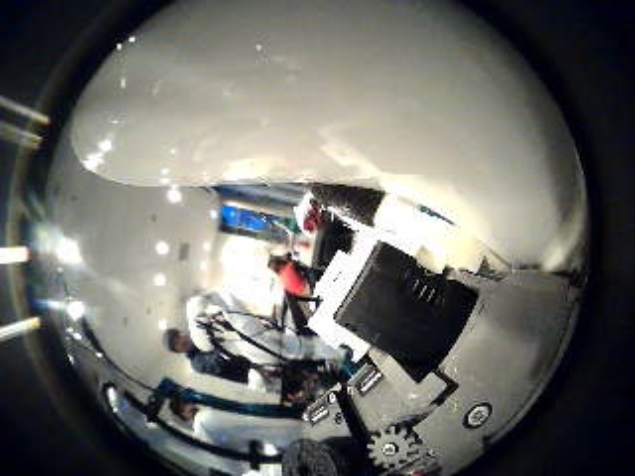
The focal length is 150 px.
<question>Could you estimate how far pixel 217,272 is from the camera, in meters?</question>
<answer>5.083m.</answer>
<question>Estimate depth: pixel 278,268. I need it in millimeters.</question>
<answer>2420mm.</answer>
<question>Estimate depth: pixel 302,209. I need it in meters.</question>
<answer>1.934m.</answer>
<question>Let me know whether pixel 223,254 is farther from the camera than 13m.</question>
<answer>Nope.</answer>
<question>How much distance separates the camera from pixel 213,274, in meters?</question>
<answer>5.015m.</answer>
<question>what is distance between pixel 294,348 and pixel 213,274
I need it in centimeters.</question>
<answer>610.7cm.</answer>
